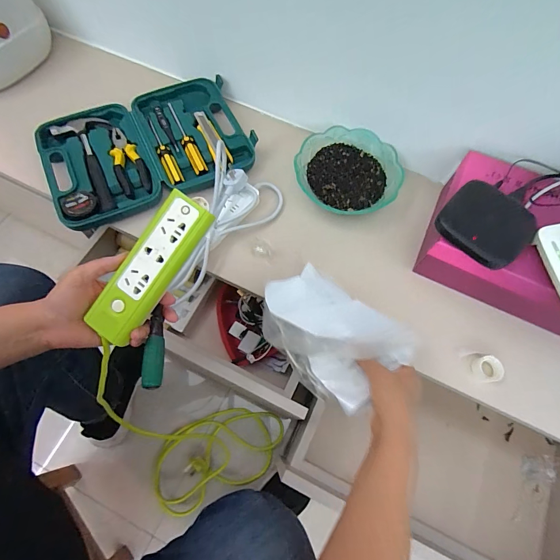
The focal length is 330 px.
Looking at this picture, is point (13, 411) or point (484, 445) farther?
point (484, 445)

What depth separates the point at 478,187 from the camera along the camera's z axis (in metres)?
0.474

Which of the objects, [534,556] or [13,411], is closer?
[13,411]

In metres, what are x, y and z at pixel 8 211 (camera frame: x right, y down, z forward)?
(-0.776, -0.195, 0.956)

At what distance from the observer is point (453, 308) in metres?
0.533

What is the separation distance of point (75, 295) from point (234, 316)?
1.405 feet

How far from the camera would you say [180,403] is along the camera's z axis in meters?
0.822

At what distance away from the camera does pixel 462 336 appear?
0.517m

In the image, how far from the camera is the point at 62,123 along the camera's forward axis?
2.053ft

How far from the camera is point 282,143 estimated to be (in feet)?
2.085

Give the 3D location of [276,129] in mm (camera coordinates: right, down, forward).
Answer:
(-8, -303, 672)

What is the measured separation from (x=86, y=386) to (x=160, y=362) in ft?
0.883

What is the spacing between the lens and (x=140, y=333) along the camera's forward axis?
1.202 ft

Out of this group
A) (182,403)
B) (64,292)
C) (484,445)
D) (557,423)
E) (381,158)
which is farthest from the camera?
(182,403)

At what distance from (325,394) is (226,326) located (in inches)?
15.38

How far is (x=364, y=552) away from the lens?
0.927 ft

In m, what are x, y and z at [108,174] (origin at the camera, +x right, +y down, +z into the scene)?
(-0.307, -0.188, 0.596)

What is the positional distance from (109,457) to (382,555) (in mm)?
690

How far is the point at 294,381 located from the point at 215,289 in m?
0.307

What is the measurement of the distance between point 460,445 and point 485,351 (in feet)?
0.988

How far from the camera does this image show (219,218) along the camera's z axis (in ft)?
1.792

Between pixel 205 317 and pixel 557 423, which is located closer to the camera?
pixel 557 423

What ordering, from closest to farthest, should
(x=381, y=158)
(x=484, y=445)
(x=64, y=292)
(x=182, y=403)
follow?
(x=64, y=292)
(x=381, y=158)
(x=484, y=445)
(x=182, y=403)
